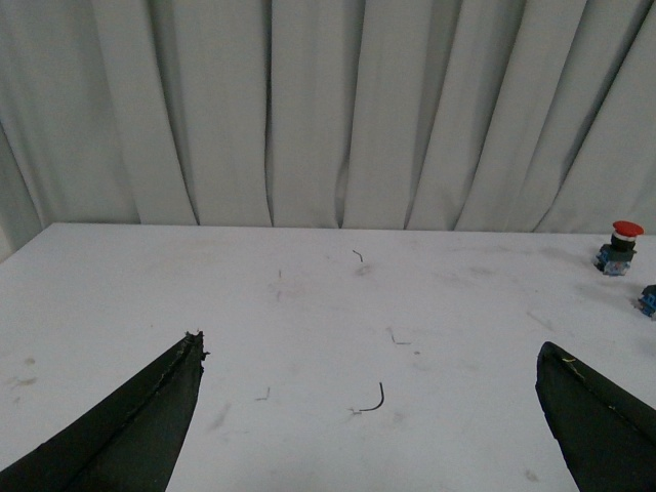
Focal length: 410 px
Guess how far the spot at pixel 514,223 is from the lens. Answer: 70.5 cm
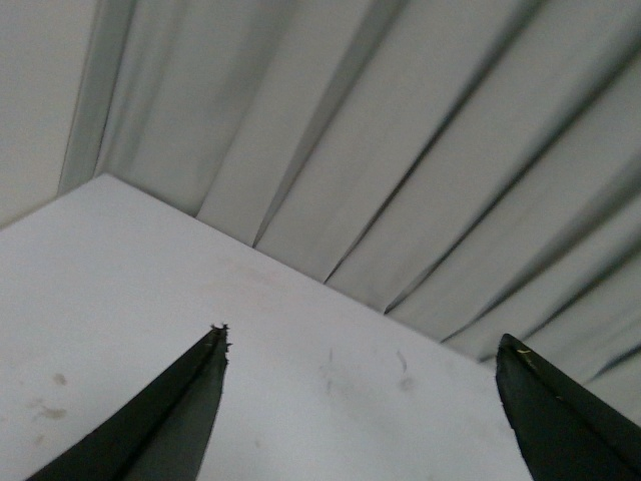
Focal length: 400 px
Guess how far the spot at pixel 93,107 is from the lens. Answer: 47.5 cm
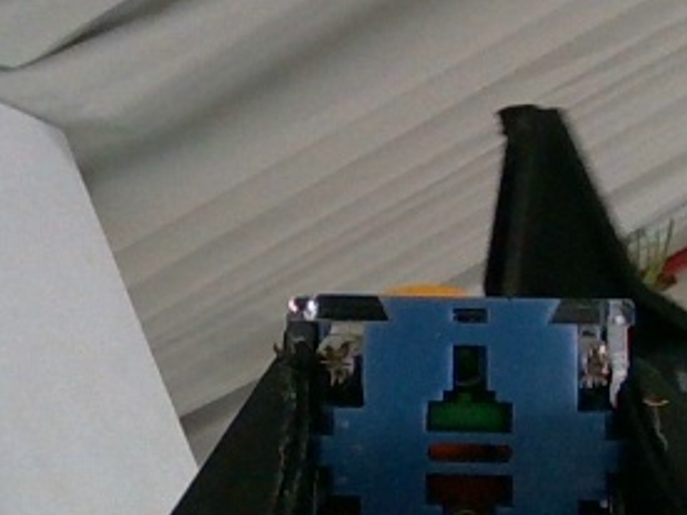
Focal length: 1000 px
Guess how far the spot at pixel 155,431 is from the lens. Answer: 92.5 cm
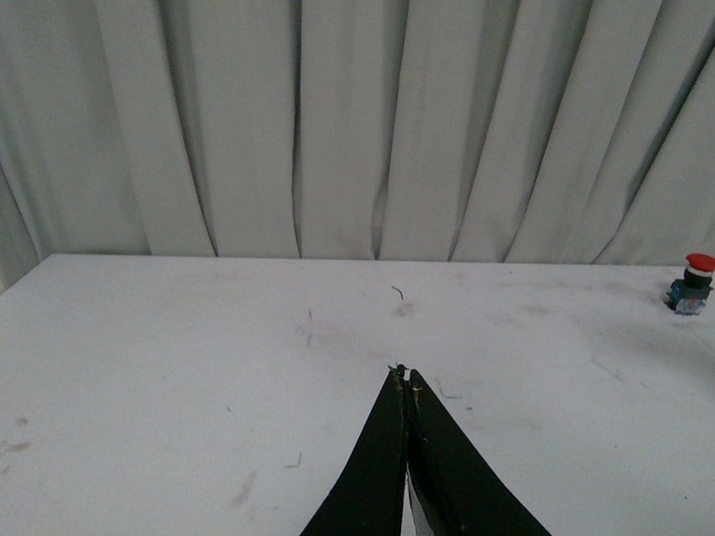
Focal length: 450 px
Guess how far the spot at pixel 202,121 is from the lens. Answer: 53.9 cm
